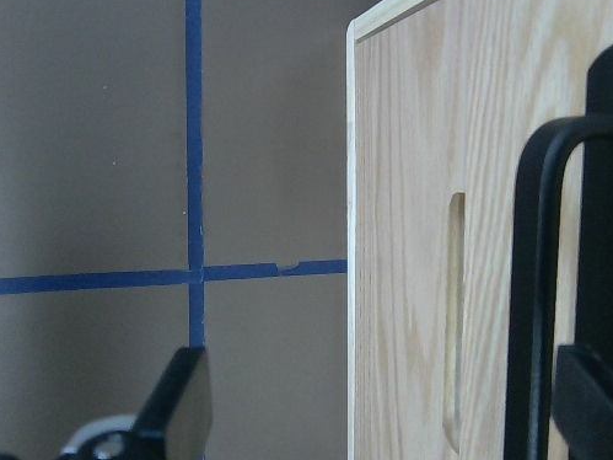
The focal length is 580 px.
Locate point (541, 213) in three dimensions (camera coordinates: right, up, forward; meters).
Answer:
(0.062, 0.004, 0.149)

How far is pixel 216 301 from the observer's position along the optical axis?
39.5cm

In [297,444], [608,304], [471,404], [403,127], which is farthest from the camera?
[297,444]

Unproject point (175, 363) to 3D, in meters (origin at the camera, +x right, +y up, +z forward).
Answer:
(-0.031, -0.031, 0.137)

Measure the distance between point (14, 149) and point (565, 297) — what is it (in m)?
0.316

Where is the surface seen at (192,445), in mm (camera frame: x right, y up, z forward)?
(-25, -48, 130)

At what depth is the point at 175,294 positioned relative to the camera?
0.387 m

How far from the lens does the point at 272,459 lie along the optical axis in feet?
1.375

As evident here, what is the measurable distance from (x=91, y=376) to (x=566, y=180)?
31.8 centimetres

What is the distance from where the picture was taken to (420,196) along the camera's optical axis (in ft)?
0.972

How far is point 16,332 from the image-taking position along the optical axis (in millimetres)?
364

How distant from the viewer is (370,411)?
38.6cm

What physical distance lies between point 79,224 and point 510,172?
0.266 meters

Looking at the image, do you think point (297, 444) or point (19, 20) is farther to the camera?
point (297, 444)

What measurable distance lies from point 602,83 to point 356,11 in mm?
262

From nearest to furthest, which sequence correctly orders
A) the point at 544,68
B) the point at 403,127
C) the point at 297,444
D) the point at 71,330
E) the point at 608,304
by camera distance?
1. the point at 608,304
2. the point at 544,68
3. the point at 403,127
4. the point at 71,330
5. the point at 297,444

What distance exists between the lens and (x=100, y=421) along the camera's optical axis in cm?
38.2

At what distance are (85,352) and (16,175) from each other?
4.63 inches

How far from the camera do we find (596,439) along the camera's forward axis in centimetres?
11.8

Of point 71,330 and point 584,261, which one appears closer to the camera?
point 584,261

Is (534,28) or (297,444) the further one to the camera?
(297,444)

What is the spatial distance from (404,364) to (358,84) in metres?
0.183

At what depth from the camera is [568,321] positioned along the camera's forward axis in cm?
18.0
